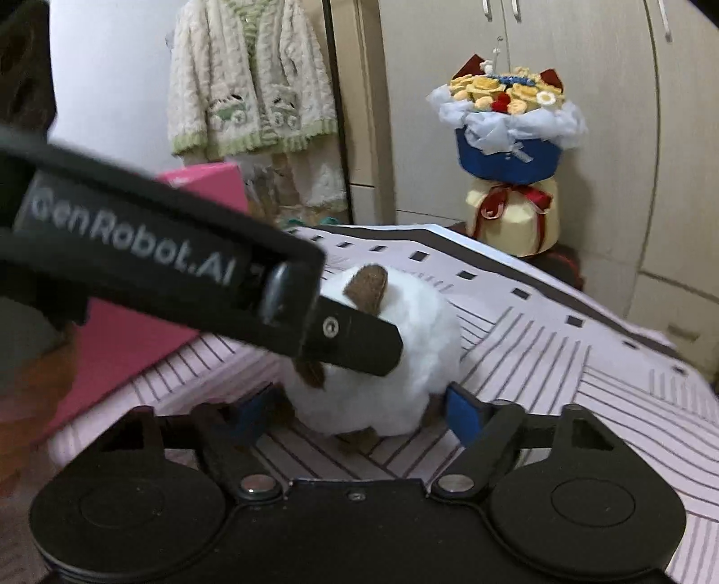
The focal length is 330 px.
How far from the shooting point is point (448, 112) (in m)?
0.463

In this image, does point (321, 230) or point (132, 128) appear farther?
point (132, 128)

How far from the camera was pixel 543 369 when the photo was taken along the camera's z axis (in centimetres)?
17.9

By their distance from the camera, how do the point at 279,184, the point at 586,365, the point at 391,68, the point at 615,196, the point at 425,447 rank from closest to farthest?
the point at 425,447 → the point at 586,365 → the point at 615,196 → the point at 391,68 → the point at 279,184

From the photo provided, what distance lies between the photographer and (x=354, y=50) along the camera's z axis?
861 mm

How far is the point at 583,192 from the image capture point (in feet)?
1.911

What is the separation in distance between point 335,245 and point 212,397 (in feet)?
0.808

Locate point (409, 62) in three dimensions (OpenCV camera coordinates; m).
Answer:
(0.143, -0.658, 0.690)

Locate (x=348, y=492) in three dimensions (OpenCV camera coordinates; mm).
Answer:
(-1, 33, 55)

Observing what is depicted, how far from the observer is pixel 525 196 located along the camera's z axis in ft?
1.674

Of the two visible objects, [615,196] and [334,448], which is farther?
[615,196]

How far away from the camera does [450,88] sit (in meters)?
0.479

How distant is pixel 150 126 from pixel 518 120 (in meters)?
1.468

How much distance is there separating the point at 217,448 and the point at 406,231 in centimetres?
34.9

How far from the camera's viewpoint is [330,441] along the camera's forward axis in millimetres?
152

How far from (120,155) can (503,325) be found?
159.9cm

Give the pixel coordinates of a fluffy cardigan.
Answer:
(250, 86)

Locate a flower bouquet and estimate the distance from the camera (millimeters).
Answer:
(508, 135), 424 millimeters

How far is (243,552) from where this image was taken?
0.128 ft
